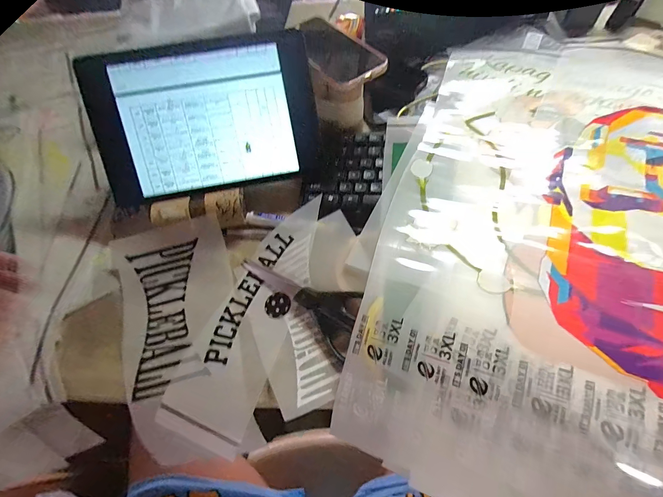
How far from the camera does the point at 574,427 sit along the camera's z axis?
248mm

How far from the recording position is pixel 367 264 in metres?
0.344

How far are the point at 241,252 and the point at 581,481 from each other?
1.234ft

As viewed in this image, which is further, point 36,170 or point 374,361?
point 36,170

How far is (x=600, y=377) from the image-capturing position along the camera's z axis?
0.825 ft

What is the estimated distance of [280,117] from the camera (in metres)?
0.392

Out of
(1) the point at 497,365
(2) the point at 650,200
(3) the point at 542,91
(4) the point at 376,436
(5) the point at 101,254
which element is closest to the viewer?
(1) the point at 497,365

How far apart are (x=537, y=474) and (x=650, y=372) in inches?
4.56

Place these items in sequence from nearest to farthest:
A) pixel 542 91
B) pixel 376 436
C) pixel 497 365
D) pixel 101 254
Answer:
pixel 497 365 < pixel 376 436 < pixel 101 254 < pixel 542 91

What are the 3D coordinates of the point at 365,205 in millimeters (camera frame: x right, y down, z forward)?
(40, -50, 387)

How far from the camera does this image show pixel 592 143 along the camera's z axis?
387 millimetres

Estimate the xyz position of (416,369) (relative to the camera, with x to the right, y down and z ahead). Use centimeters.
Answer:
(7.4, 10.6, 28.5)

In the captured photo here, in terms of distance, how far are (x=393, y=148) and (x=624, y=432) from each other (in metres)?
0.345

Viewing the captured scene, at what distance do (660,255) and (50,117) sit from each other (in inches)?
31.76

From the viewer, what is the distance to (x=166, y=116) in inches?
14.76

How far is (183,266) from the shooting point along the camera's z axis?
0.382 metres

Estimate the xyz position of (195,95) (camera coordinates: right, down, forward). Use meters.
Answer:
(-0.156, -0.176, 0.377)

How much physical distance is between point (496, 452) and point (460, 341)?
9.1 cm

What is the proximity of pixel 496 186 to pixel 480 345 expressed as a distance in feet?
0.629

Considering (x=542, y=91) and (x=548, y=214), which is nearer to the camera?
(x=548, y=214)

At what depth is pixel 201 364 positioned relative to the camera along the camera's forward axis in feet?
1.077

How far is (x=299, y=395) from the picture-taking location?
1.001 ft

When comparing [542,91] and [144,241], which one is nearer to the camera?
[144,241]
